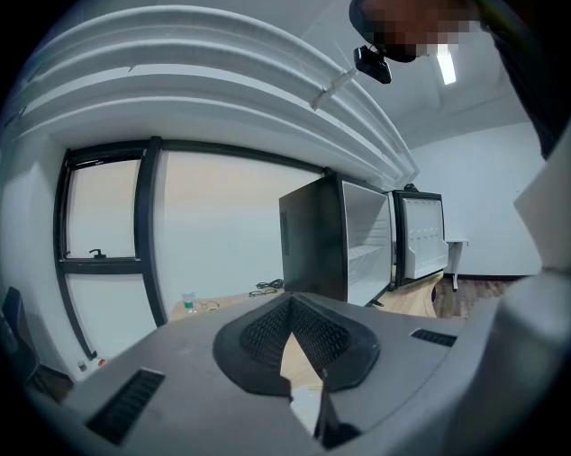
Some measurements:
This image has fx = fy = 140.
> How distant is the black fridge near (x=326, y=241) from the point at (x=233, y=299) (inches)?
20.4 in
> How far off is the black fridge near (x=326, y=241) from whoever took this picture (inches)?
15.4 in
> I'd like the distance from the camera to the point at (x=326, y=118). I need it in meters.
0.951 m
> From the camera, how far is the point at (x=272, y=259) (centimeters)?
112.0 cm
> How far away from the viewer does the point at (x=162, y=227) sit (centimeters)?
74.7 cm
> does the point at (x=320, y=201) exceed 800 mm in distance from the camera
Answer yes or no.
no
